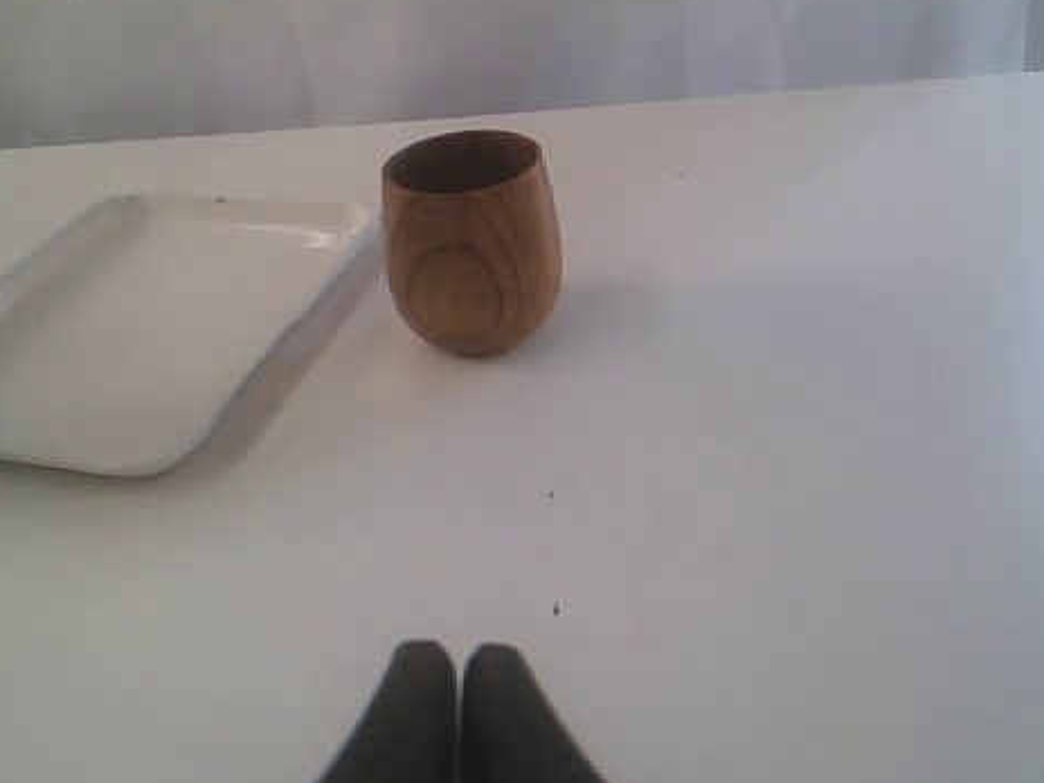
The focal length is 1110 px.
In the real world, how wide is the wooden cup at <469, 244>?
The wooden cup at <469, 244> measures 74 millimeters across.

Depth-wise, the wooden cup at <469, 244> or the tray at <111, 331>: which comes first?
Of the wooden cup at <469, 244> and the tray at <111, 331>, the shallower in depth is the wooden cup.

